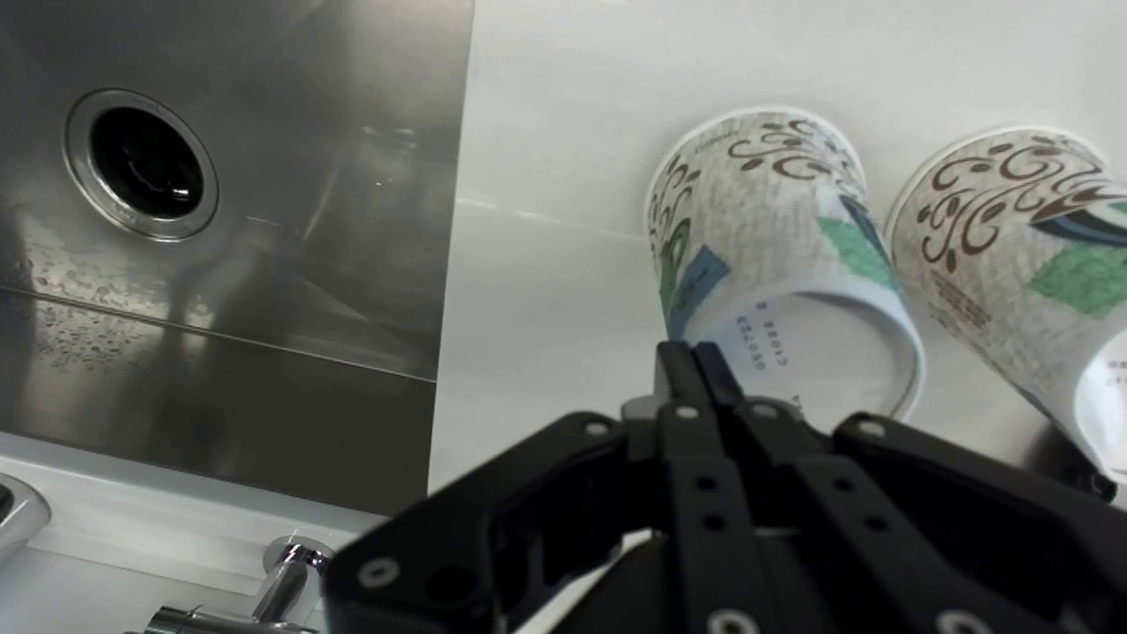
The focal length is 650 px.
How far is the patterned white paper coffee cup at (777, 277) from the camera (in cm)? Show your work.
Real span ≈ 6.4 cm
Endpoints: (664, 317), (879, 243)
Span in the image = √((879 − 664)² + (317 − 243)²) = 227 px
Distance from the camera = focal length × real span ÷ span in the image = 650 × 6.4 ÷ 227 = 18.3 cm
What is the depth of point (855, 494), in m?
0.095
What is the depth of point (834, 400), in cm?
18.6
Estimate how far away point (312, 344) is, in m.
0.561
